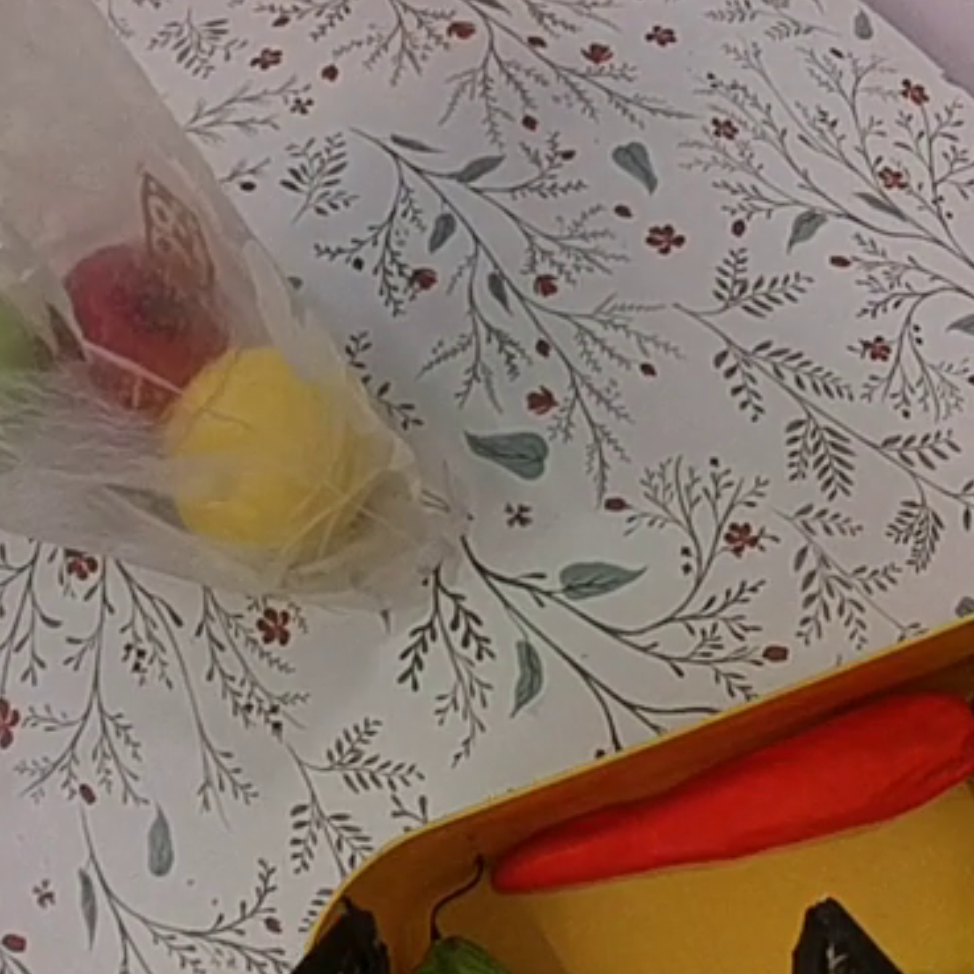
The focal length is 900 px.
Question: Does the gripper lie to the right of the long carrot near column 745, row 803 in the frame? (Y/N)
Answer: N

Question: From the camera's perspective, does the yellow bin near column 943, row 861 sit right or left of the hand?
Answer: Right

